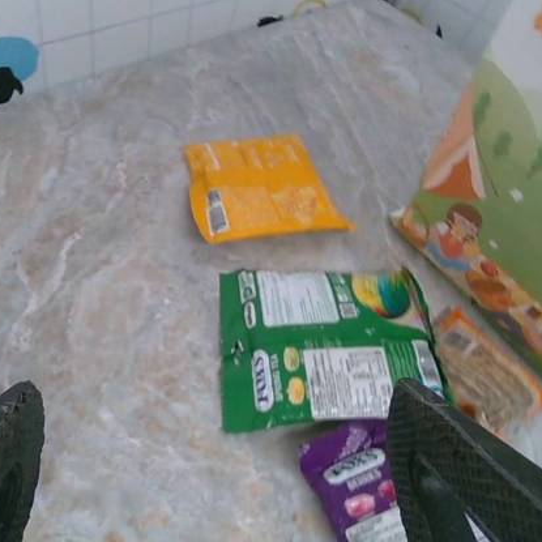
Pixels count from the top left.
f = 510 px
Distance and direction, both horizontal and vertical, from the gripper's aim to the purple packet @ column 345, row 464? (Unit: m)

0.088 metres right, then 0.218 metres down

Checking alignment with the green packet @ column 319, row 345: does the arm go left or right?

Right

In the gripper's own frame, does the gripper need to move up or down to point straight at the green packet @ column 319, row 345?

Down

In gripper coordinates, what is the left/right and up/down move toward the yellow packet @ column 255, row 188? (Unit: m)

0.040 metres right, then 0.110 metres down

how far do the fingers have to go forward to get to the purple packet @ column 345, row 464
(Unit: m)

0.158 metres

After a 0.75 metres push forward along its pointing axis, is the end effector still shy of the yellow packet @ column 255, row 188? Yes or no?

No

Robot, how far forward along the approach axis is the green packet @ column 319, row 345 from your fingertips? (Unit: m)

0.227 metres

